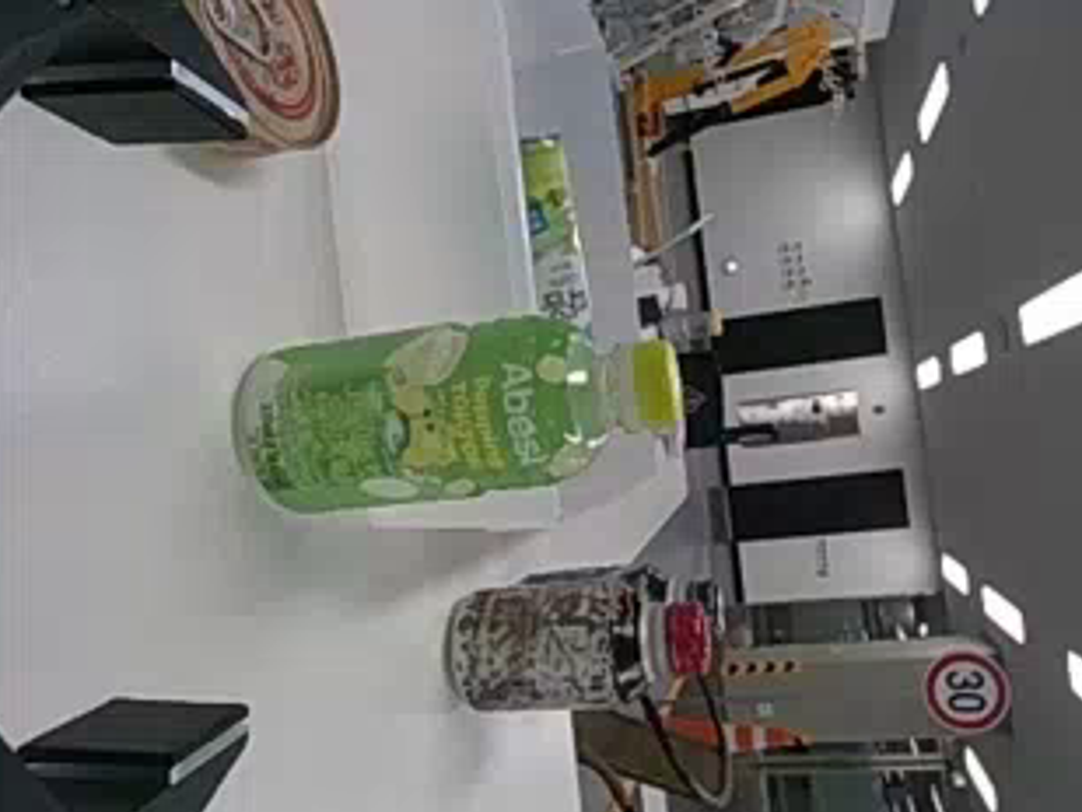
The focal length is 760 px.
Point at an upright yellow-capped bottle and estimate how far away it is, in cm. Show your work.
Location: (425, 421)
Opposite edges: (235, 437), (649, 387)
Size in the image = √((649 − 235)² + (437 − 387)²) = 417 px
Physical size ≈ 14.7 cm
Depth = focal length × physical size / size in the image = 760 × 14.7 / 417 = 26.8 cm
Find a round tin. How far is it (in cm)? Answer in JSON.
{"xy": [274, 64], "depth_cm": 26.5}
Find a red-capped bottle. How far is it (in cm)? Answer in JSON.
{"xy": [544, 645], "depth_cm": 38.8}
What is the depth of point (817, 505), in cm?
827.0
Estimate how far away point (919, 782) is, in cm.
795.4
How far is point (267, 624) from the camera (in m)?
0.273
